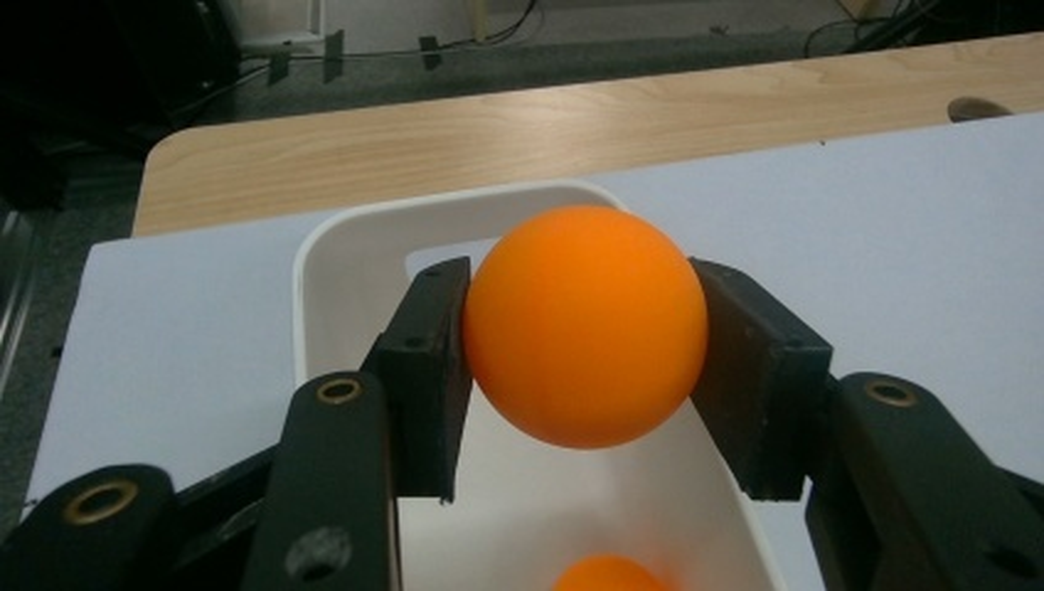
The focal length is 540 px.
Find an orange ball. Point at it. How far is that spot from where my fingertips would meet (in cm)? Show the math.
Where the fingertips would meet: pixel (569, 305), depth ≈ 11.2 cm
Orange ball: pixel (584, 306), depth ≈ 8.2 cm
Ahead = object depth − fingertip depth = 8.2 − 11.2 = -3.0 cm
Right of the fingertips ≈ 0.0 cm
Down from the fingertips ≈ 0.0 cm
Total distance = √(ahead² + right² + down²) = √((-3.0)² + 0.0² + 0.0²) = 3.0 cm
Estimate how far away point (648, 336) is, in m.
0.082
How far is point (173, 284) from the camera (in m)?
0.257
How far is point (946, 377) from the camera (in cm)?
24.3
